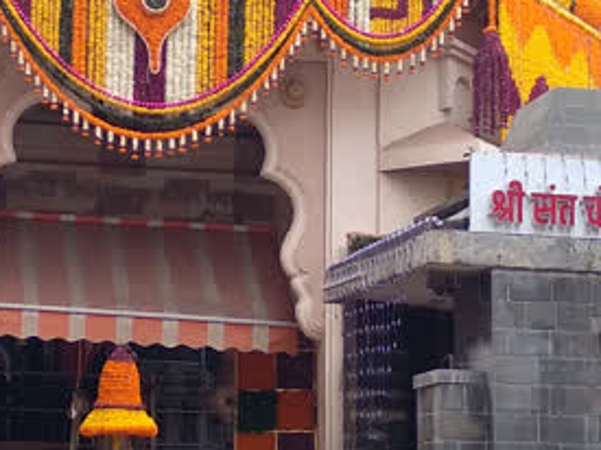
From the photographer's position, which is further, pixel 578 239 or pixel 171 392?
pixel 171 392

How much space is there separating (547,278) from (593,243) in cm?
37

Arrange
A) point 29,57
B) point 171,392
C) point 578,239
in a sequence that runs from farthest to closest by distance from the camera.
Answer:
1. point 171,392
2. point 29,57
3. point 578,239

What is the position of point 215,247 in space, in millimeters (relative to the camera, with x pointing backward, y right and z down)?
(-15468, -764, 206)

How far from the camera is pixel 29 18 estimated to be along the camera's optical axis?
13.0 m

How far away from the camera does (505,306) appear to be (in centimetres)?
1076

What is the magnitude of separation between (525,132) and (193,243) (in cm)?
437

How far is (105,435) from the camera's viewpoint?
16730mm

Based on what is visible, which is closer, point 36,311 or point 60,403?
point 36,311

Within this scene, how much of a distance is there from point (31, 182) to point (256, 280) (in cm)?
248

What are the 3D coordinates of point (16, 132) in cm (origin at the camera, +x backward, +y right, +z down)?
(-1600, -265, -87)

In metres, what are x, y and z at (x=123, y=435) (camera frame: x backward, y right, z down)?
(-16.40, -1.69, 2.01)

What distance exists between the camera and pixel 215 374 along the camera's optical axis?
1716 centimetres

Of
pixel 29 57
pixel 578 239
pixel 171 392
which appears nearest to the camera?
pixel 578 239

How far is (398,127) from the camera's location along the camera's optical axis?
14642 mm

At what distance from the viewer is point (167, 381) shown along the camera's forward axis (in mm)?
17302

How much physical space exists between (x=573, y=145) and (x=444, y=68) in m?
3.08

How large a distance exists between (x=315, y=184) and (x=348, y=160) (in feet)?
1.14

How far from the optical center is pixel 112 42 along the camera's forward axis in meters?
13.2

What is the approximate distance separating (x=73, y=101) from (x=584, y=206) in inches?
163

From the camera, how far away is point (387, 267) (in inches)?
449

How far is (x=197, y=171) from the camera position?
53.5 feet

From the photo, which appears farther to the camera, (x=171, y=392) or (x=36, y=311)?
(x=171, y=392)
